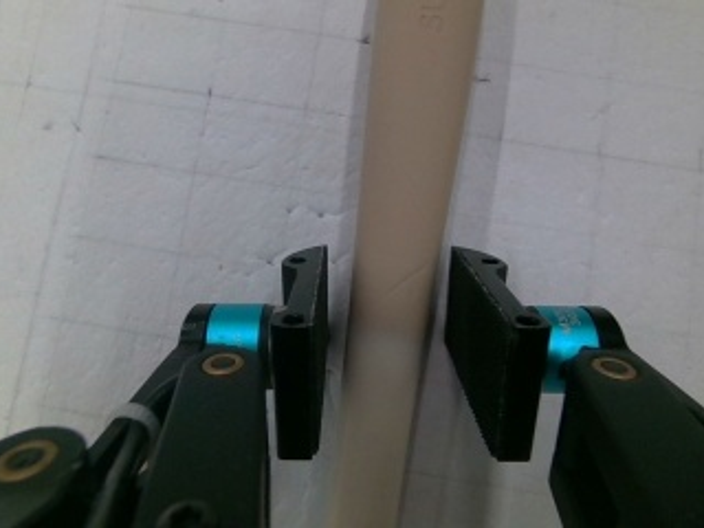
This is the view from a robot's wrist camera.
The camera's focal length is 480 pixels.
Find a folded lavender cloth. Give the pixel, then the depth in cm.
This image doesn't seem to have a folded lavender cloth in it.
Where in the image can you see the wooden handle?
column 405, row 221
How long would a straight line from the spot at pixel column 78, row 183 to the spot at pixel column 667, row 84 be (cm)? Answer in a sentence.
Going straight from the spot at pixel column 78, row 183 to the spot at pixel column 667, row 84 covers 14.4 cm.
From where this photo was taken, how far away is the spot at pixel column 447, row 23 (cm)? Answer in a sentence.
The distance between the lens and the spot at pixel column 447, row 23 is 8.8 cm.
